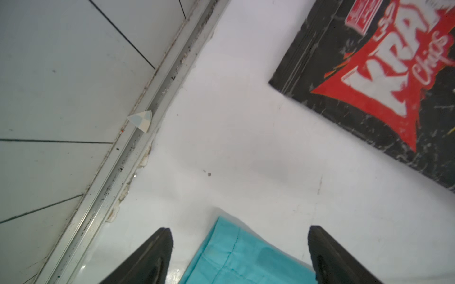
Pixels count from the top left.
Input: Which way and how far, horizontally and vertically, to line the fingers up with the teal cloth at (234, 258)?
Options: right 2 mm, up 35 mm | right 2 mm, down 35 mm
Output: right 2 mm, down 35 mm
